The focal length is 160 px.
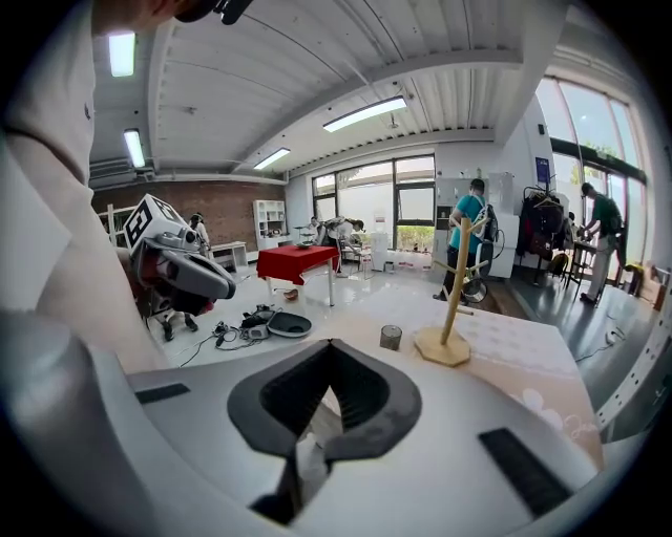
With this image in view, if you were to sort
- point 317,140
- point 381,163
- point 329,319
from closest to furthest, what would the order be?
point 329,319 → point 317,140 → point 381,163

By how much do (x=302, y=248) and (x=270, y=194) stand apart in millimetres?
3837

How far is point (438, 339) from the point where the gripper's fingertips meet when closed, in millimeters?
433

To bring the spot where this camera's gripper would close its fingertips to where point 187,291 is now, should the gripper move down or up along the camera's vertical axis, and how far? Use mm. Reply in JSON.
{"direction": "up", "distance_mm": 23}

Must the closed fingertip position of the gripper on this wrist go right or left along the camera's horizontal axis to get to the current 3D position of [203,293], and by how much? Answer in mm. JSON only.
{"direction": "left", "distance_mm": 150}

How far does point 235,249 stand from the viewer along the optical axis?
3.723 metres

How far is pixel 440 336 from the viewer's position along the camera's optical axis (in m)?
0.389

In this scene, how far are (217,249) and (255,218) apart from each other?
151.9cm

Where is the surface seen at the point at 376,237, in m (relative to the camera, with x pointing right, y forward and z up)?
(0.904, 3.345, 0.611)

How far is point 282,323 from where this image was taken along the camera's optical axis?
5.159 ft

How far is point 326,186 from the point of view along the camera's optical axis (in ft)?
14.480

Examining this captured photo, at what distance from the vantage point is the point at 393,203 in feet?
11.413

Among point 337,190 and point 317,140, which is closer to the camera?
point 317,140

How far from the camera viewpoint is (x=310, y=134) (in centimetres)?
260.7

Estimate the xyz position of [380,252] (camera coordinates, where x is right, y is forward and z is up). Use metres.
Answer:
(1.004, 3.382, 0.295)

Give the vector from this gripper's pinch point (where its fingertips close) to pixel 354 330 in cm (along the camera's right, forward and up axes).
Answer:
(6.9, 36.6, -15.0)

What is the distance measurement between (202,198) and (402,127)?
4896 millimetres

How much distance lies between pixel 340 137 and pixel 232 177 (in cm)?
297.3

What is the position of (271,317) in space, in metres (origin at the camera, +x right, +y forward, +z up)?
(-0.675, 1.592, -0.553)

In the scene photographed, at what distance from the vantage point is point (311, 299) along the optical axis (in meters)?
2.315

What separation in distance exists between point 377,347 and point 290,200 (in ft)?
17.512

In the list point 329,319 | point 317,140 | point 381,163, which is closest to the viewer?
point 329,319

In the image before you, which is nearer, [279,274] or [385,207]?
[279,274]

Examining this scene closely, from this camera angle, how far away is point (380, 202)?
11.999 feet

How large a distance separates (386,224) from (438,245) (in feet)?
4.711

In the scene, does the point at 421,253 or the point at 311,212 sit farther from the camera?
the point at 311,212

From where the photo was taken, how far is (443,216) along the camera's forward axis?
2.377m
